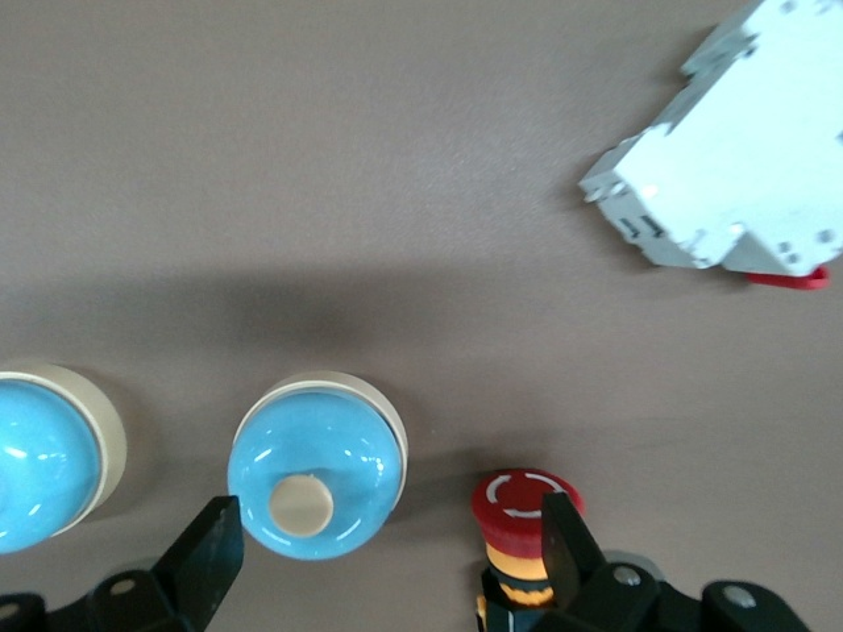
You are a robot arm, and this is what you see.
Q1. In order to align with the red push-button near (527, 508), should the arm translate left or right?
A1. right

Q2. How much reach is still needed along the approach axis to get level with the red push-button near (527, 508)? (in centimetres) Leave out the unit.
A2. 0.6

